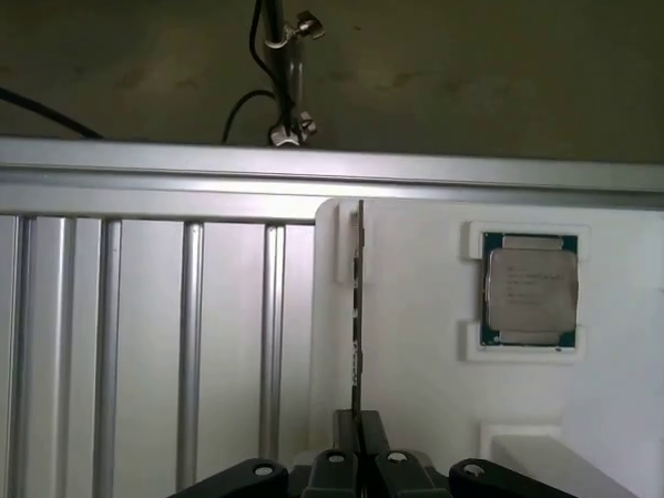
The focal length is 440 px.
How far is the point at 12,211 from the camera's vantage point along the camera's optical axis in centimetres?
20.6

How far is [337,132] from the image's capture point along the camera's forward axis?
1095mm

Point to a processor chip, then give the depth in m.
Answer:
[529, 287], 0.200 m

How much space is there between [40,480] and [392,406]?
171 millimetres

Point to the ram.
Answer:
(356, 311)

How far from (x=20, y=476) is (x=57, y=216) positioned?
125mm

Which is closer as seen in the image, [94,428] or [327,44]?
[94,428]

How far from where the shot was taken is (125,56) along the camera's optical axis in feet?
3.567

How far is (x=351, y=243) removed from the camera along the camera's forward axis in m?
0.189

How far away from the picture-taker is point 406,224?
0.212m

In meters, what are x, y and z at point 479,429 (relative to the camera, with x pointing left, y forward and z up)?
(-0.070, 0.205, -0.086)

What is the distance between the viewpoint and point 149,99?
108.0 cm

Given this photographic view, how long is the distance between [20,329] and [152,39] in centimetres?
109.9

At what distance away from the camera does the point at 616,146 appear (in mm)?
1151

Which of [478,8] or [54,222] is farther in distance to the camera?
[478,8]

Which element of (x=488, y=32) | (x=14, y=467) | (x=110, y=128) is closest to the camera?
(x=14, y=467)

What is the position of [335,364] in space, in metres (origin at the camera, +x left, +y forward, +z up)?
(-0.002, 0.207, -0.055)

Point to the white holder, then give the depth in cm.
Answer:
(416, 356), 20.7 cm

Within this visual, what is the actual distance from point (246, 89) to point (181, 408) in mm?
1017

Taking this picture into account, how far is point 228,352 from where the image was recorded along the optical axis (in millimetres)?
212
